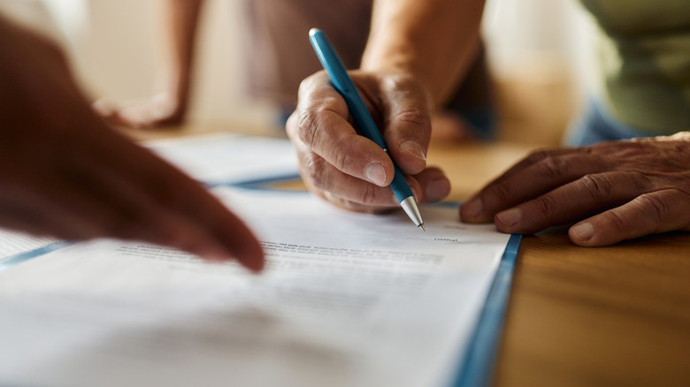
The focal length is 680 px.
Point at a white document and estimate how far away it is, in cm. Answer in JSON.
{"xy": [228, 156], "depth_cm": 54.5}
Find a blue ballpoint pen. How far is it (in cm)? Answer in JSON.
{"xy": [362, 117], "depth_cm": 33.3}
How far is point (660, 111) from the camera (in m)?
0.528
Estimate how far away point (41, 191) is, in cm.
20.5
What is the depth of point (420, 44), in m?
0.436
